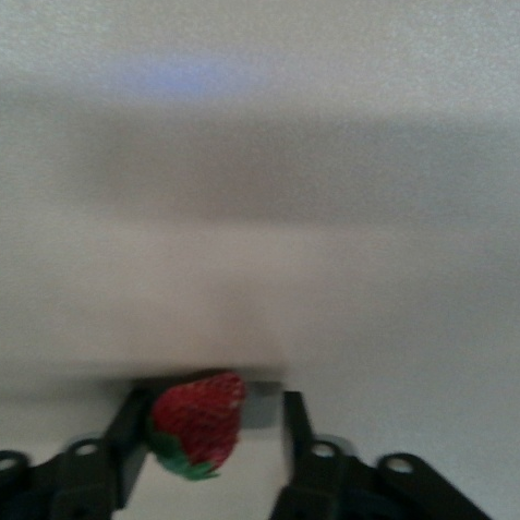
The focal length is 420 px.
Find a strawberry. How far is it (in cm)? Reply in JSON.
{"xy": [193, 427], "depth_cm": 13.3}
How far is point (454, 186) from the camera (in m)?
0.13
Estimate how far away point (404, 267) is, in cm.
14.3
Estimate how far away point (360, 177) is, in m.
0.13
